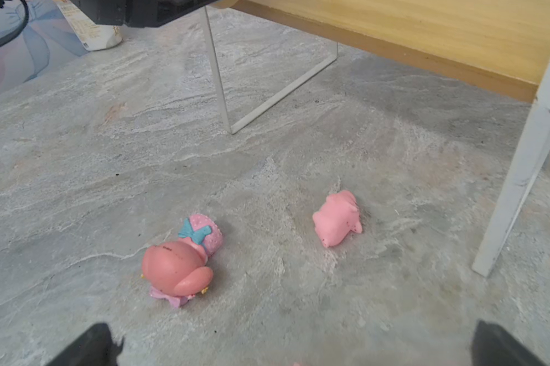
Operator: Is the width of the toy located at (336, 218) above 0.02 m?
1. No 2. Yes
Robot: 2.
